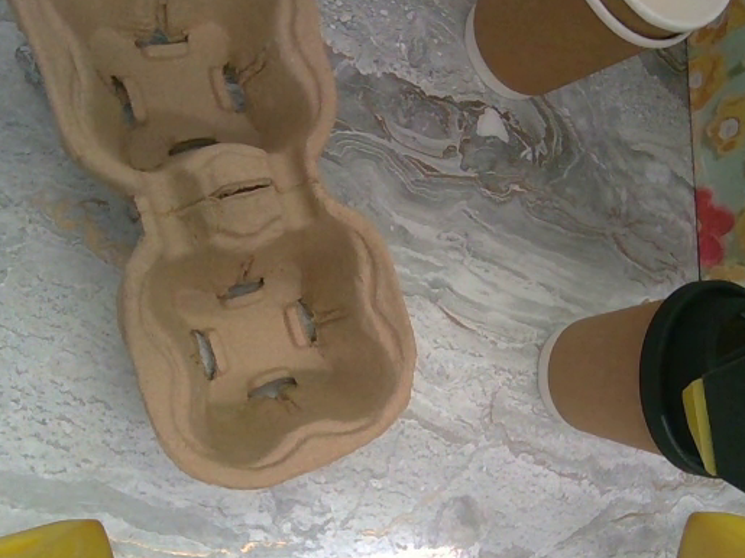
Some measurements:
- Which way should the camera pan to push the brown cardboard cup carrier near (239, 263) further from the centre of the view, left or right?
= right
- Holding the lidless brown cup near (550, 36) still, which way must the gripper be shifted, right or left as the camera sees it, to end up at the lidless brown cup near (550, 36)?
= right
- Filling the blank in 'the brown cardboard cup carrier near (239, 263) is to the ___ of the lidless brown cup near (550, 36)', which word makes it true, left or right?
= left
